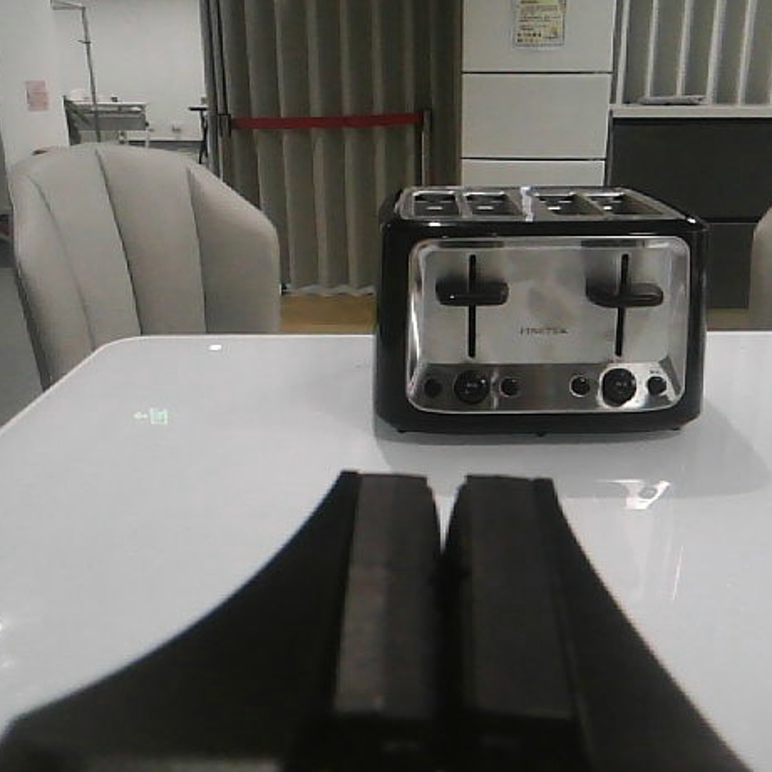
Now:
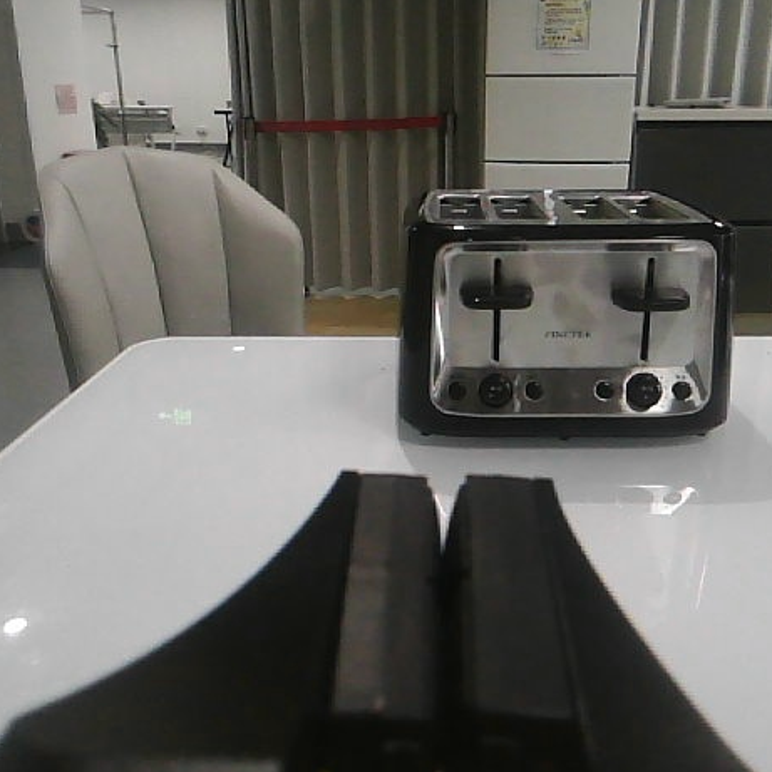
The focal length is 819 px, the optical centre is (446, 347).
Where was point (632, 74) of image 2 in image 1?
[607, 71]
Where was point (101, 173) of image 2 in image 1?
[73, 170]
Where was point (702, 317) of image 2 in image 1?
[676, 312]
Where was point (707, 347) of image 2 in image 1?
[681, 342]
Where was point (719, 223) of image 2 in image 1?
[692, 220]
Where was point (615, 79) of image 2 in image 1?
[590, 76]
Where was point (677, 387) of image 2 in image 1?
[651, 382]
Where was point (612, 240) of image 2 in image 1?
[586, 236]
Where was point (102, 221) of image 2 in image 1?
[74, 219]
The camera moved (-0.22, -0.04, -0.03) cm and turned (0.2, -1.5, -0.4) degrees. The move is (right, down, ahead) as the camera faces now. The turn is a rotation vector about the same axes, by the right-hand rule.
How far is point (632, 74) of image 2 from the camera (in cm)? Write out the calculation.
Same point in image 1: (607, 71)
Lens distortion: small
With the camera's turn undone = (607, 71) rotated by (-0.2, 1.5, 0.4) degrees = (631, 74)
Disparity in x = 631 − 632 = -1 px, too small to triangulate
Depth by eye ≈ 317.5 cm
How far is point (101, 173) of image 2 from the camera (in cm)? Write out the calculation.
Same point in image 1: (73, 170)
Lens distortion: small
With the camera's turn undone = (73, 170) rotated by (-0.2, 1.5, 0.4) degrees = (100, 173)
Disparity in x = 100 − 101 = -1 px, too small to triangulate
Depth by eye ≈ 147.5 cm
